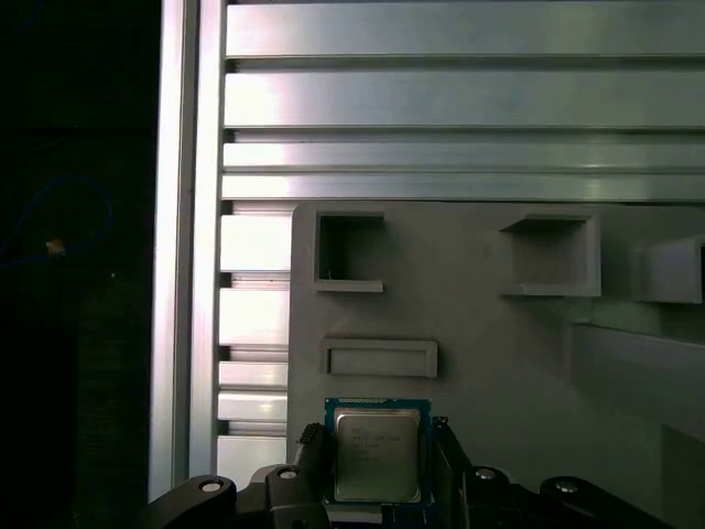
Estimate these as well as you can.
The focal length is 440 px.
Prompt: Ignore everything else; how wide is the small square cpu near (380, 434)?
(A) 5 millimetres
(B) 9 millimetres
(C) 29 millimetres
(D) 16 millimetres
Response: C

